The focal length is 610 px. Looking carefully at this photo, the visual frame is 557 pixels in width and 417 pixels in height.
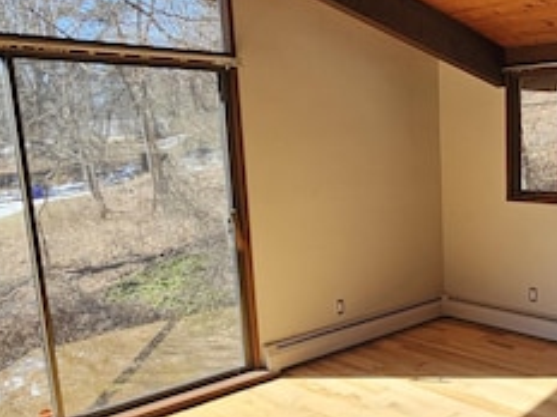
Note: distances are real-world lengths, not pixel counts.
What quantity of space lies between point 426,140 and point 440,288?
4.24 ft

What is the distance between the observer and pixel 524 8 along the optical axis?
3.44 m

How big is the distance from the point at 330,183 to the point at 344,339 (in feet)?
3.76

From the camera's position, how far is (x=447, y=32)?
3.91m

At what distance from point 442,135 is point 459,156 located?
25 centimetres

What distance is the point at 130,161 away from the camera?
3.65 m

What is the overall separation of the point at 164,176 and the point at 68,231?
1.86 ft

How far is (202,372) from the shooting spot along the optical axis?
398 centimetres

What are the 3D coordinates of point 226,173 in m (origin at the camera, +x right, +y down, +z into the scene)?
(-0.25, -0.20, 3.98)

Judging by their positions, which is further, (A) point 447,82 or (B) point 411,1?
(A) point 447,82

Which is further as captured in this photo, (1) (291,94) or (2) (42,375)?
(1) (291,94)

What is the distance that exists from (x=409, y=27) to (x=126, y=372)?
258cm

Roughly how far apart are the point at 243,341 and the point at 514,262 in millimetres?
2083

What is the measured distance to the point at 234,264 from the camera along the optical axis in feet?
13.2

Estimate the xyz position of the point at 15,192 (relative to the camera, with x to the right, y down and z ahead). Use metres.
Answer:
(-1.14, -0.05, 3.36)

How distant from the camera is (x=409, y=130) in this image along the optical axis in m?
4.77

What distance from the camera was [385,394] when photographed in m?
3.58

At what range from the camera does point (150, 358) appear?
12.5ft

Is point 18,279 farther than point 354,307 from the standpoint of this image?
No

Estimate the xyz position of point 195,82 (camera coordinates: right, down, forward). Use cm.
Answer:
(-40, -71, 385)

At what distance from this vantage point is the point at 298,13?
4163 millimetres
